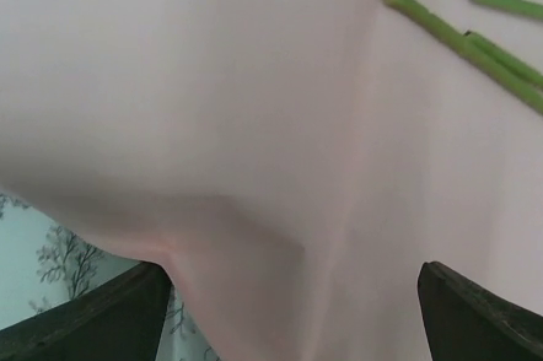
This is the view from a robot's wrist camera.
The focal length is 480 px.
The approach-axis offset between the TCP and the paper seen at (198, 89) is 1.5 inches.
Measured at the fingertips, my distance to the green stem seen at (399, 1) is 3.8 inches.
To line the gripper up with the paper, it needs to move 1.1 inches to the left.
